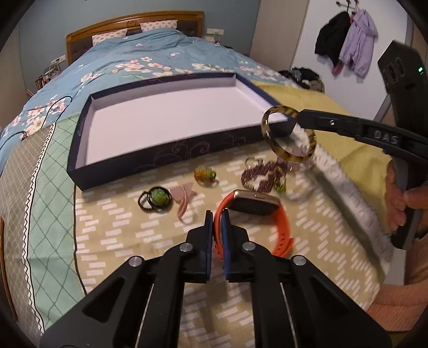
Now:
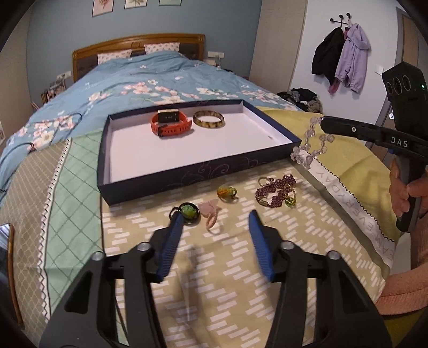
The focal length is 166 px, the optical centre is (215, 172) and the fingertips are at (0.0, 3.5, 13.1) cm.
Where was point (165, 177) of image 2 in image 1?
[135, 158]
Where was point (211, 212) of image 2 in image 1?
[184, 198]
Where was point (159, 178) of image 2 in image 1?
[128, 160]
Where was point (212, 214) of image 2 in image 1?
[185, 200]
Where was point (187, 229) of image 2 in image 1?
[157, 217]
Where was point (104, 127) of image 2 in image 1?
[83, 108]
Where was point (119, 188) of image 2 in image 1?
[89, 172]
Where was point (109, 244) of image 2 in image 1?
[79, 232]
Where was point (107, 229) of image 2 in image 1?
[79, 216]
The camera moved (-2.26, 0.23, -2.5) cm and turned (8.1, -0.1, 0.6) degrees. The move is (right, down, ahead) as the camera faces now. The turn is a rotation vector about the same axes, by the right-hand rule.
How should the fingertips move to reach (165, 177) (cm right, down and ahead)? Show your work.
Same point in image 1: (135, 158)
Lens distortion: too large to triangulate
Estimated depth ≈ 16.6 cm
Right of the camera ≈ -5.2 cm
Down from the camera ≈ 0.5 cm
From the fingertips = (right, down, depth) - fingertips = (-5.2, 0.5, 16.6) - (0.0, 3.5, 13.1) = (-5.2, -3.0, 3.5) cm
Between the fingers? no
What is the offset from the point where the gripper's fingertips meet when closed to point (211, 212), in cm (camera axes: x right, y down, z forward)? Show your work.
Same point in image 1: (184, 198)
Lens distortion: small
Corrected for the turn = (184, 198) rotated by (-8.1, 0.1, -0.6) degrees = (184, 223)
Parallax in x = 184 - 211 = -27 px
Pixels from centre = 184 - 215 = -31 px
Depth = (focal length × move right - pixels from centre × move ahead) / parallax = (166 × (-2.26) - (-31) × (-2.5)) / (-27) = (-375.16 - 77.5) / (-27) = -452.66 / (-27) = 16.8 cm
Right of the camera = (x - centre x) × depth / focal length = (211 - 215) × 16.8 / 166 = -0.4 cm
Down from the camera = (y - centre y) × depth / focal length = (212 - 172) × 16.8 / 166 = 4.0 cm
From the fingertips = (right, down, depth) - fingertips = (-0.4, 4.0, 16.8) - (0.0, 3.5, 13.1) = (-0.4, 0.5, 3.7) cm
Between the fingers? no
